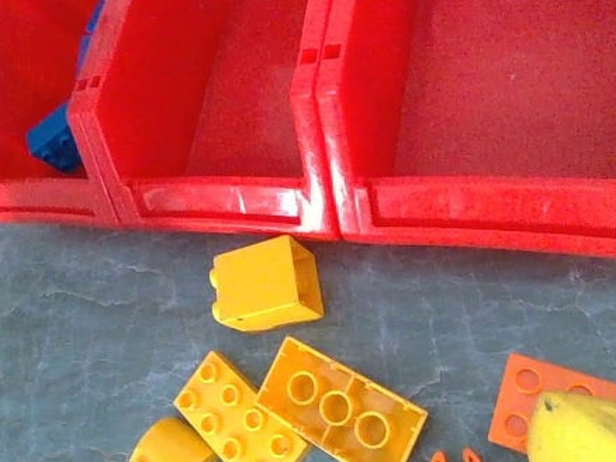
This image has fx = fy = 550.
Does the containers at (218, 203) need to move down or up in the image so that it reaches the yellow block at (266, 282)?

down

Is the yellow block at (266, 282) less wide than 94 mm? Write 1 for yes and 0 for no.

1

